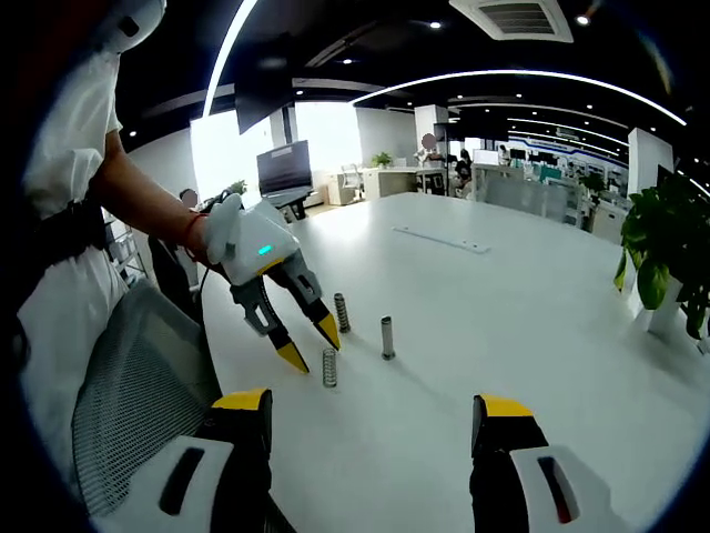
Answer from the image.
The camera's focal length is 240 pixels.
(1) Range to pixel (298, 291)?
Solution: 261 millimeters.
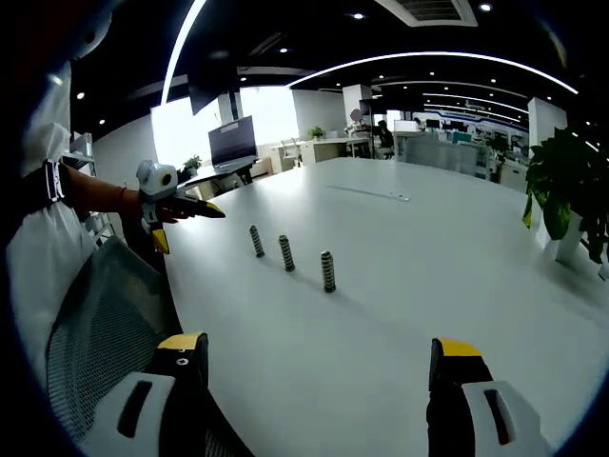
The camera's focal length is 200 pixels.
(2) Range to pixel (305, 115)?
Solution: 4680 millimeters.
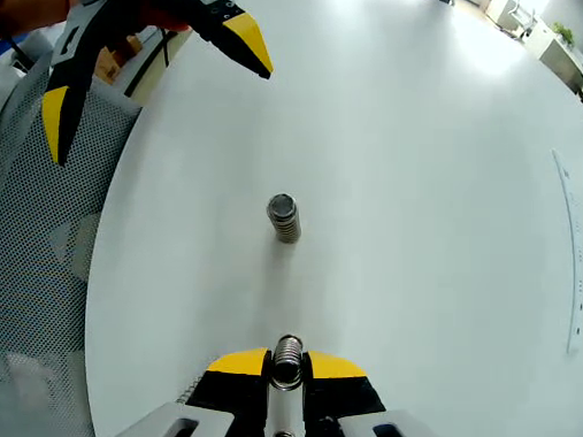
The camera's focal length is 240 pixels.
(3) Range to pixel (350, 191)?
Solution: 178 millimeters.
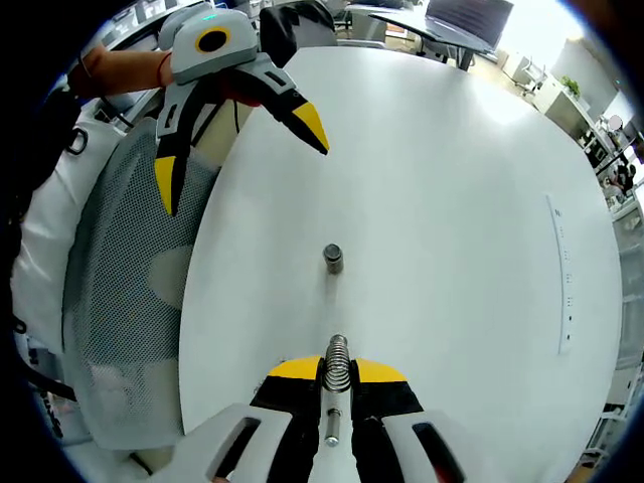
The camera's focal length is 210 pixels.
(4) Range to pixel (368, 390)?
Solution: 74 millimeters.
